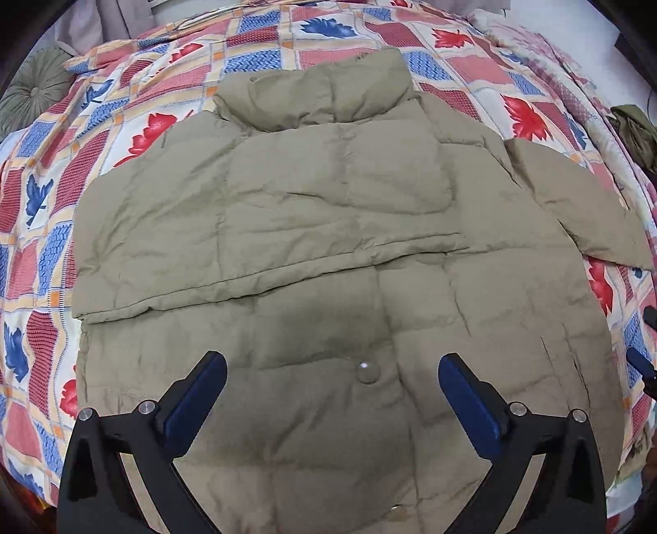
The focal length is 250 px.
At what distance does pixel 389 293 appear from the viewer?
0.557ft

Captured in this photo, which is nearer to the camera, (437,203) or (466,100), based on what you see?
(437,203)

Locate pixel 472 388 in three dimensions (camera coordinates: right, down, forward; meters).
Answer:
(0.051, 0.039, 0.075)

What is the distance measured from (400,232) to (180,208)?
0.176 metres

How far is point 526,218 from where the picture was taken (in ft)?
0.623

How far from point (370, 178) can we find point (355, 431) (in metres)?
0.182

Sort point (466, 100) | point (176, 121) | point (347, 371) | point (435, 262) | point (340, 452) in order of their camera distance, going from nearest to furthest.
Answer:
point (340, 452)
point (347, 371)
point (435, 262)
point (176, 121)
point (466, 100)

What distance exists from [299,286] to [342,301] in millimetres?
31

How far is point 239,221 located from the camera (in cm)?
17.4

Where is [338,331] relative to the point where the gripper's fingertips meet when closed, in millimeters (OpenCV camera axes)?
(5, -2, 29)

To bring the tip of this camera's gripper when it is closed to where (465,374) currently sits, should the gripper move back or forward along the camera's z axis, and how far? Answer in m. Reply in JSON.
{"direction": "back", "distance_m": 0.046}

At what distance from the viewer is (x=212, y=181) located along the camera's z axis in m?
0.182

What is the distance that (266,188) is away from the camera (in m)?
0.181

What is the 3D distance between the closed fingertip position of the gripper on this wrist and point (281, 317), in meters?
0.046

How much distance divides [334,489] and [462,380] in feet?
0.341

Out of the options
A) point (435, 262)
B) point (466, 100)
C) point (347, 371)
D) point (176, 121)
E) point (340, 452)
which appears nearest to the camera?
point (340, 452)

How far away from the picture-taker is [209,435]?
126mm

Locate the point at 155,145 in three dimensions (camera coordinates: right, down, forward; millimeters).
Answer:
(-200, -154, 207)

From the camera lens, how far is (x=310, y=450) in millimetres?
124

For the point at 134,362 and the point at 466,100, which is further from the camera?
the point at 466,100

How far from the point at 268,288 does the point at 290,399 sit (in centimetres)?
7.5

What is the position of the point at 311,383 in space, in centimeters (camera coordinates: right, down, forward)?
(-1.2, 6.2, 14.5)

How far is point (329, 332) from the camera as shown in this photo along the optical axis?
159 millimetres

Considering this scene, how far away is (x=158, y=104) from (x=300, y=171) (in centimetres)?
31.1

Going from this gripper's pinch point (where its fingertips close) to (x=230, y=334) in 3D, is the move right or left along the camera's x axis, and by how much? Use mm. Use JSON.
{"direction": "left", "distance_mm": 67}

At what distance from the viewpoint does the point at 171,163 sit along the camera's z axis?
0.185 m

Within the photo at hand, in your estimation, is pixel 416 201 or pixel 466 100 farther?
pixel 466 100
